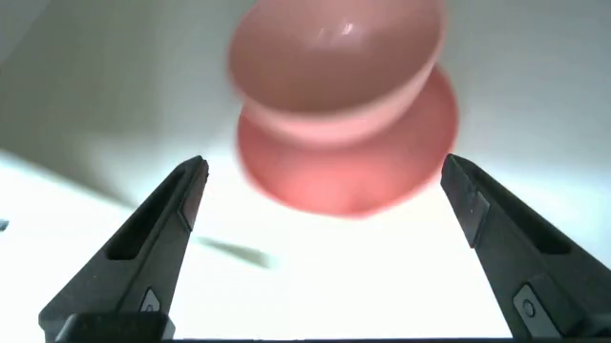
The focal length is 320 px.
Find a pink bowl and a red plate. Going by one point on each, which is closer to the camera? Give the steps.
Pink bowl: at (334, 57), depth ≈ 24.5 cm
Red plate: at (348, 181), depth ≈ 20.8 cm
Depths: 20.8 < 24.5
Closer to the camera: red plate
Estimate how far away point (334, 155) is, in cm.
21.7
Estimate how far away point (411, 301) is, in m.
0.190
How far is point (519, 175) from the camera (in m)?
0.189
